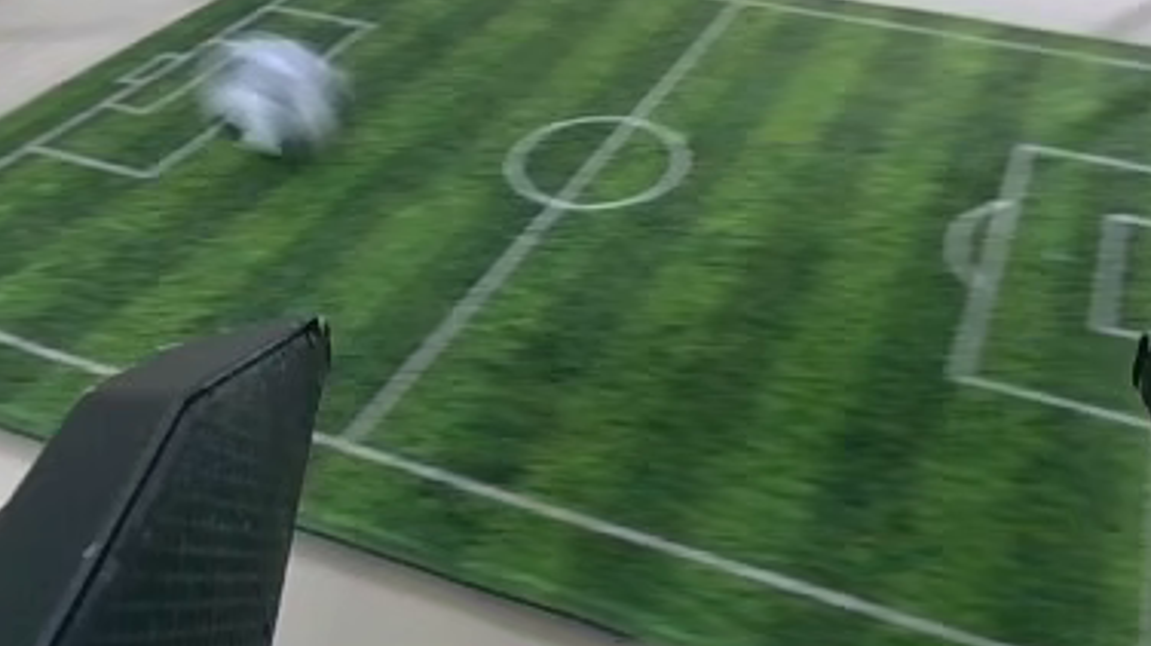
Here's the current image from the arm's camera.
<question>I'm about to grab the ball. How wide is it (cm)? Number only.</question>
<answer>2.5</answer>
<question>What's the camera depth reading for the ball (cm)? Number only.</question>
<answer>23.6</answer>
